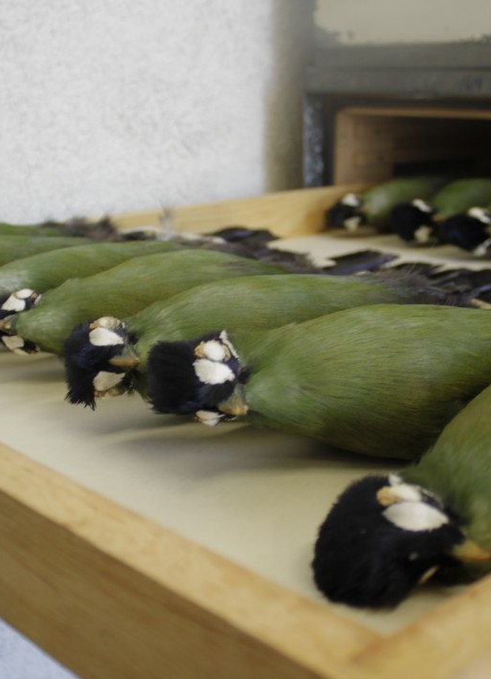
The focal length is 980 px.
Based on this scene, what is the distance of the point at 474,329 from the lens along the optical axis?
1.96 ft

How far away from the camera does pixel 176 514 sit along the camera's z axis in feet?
1.80

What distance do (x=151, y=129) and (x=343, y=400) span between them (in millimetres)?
1063

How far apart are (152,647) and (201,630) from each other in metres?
0.04

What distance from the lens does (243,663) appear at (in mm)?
379

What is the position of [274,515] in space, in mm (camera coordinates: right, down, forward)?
(16, 97, 541)

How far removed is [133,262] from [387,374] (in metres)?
0.31

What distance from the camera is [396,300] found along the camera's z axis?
0.72 m

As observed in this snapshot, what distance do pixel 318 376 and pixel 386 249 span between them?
91 cm

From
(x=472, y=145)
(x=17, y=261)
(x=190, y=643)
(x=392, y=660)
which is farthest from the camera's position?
(x=472, y=145)

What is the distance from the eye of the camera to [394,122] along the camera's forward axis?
1.75m

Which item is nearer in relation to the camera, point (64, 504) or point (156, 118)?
point (64, 504)

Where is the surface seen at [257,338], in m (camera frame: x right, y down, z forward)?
(0.01, 0.00, 0.59)

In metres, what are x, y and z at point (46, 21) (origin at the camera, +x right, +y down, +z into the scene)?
(-0.28, -0.44, 1.36)

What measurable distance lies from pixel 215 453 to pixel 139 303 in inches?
7.0

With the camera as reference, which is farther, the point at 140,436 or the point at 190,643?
the point at 140,436

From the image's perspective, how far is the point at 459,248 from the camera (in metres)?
1.38

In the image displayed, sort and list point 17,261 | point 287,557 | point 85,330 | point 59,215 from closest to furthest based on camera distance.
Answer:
point 287,557
point 85,330
point 17,261
point 59,215

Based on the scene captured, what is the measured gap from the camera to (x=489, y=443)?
481mm

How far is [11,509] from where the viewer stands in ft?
1.72

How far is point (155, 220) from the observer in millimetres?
1416

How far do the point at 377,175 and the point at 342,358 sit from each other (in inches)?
47.6
